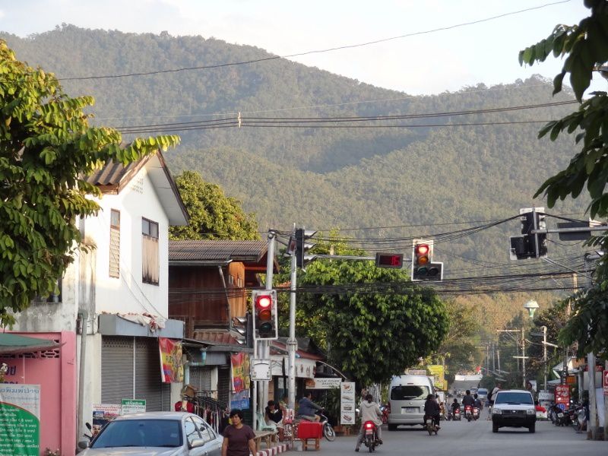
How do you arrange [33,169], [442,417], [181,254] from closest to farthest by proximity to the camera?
[33,169] → [181,254] → [442,417]

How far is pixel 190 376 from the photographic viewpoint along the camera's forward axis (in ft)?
103

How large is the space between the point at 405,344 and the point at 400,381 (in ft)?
7.00

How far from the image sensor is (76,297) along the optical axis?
22438 mm

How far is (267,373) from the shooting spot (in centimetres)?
2791

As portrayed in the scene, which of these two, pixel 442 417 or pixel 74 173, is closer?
pixel 74 173

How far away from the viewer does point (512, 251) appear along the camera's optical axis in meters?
24.7

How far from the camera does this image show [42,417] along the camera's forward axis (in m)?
21.9

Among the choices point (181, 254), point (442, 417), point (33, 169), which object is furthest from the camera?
point (442, 417)

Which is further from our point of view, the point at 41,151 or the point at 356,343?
the point at 356,343

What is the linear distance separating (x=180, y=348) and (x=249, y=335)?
14.4 feet

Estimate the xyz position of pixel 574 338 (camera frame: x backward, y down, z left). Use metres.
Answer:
(-24.00, 2.65, -6.47)

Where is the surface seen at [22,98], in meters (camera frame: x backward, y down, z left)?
(-13.34, -1.73, 3.75)

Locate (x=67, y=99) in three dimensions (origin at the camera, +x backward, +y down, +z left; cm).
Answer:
(-1412, -181, 334)

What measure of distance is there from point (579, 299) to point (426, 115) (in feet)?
19.9

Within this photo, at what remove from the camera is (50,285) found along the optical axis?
13352 millimetres

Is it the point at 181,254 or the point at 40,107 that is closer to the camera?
the point at 40,107

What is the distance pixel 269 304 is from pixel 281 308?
33.1 meters

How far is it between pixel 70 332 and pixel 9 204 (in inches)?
383

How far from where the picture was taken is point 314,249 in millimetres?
56625

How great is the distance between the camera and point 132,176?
2494 cm

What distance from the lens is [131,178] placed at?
981 inches

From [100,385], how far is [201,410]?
6.54 meters
